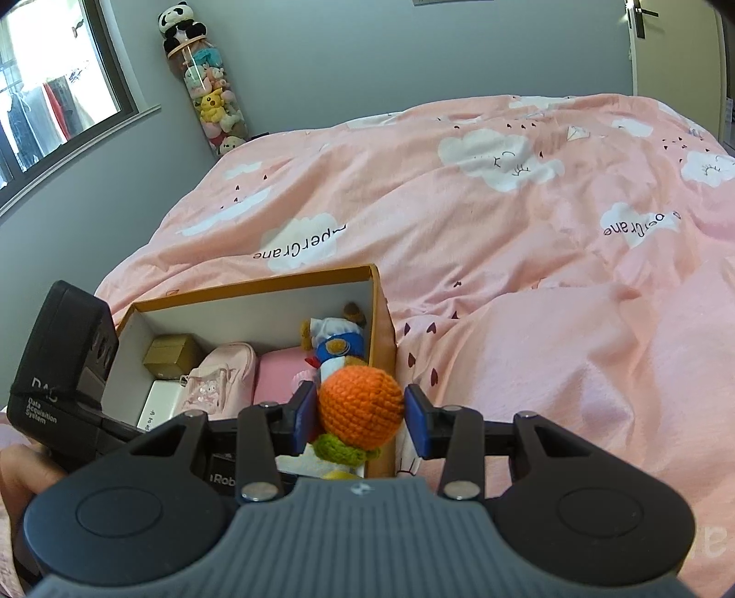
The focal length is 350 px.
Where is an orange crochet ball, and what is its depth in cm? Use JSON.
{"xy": [361, 401], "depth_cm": 12.3}
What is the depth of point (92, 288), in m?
1.162
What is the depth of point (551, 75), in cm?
122.4
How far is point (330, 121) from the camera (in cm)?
173.3
